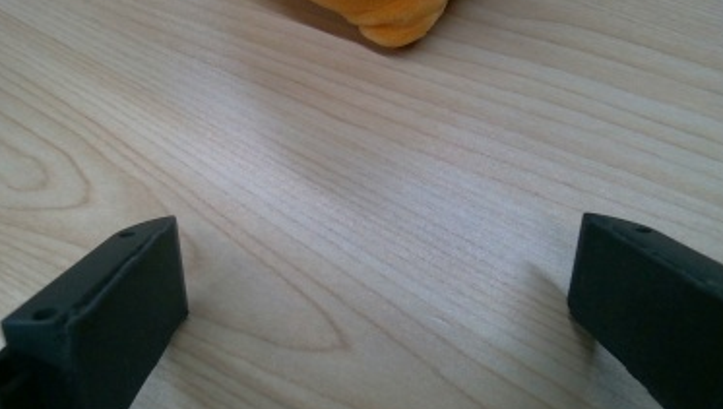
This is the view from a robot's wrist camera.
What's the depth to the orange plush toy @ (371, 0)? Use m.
Somewhere near 0.123 metres.
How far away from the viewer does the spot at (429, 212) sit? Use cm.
About 11.4 centimetres from the camera.
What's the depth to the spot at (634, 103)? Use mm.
135 millimetres from the camera.
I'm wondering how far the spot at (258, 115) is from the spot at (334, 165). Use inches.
roughly 1.2 inches
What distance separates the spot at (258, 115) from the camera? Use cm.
About 12.6 centimetres from the camera.
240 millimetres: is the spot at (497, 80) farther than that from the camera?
No
